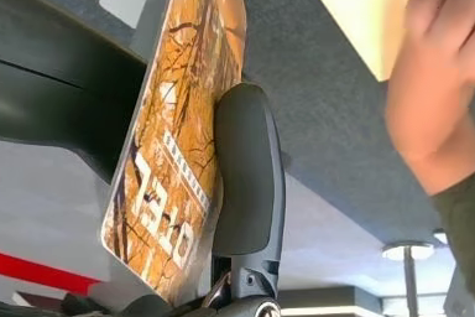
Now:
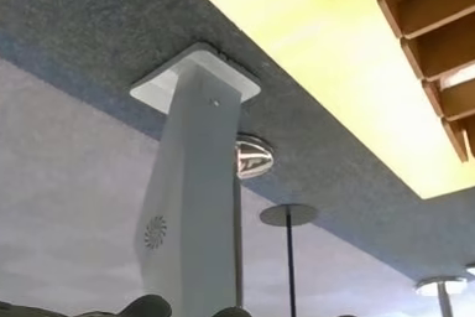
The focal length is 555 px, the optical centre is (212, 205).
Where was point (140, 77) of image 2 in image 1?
out of view
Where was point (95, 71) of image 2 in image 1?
out of view
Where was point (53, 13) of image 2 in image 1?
out of view
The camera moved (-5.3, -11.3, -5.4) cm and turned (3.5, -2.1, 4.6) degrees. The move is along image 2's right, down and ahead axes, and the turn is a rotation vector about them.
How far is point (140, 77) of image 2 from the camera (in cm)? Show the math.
In image 1: out of view, so can't triangulate
Depth ≈ 156.5 cm
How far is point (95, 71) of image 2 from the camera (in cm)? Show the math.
In image 1: out of view, so can't triangulate
Depth ≈ 153.6 cm
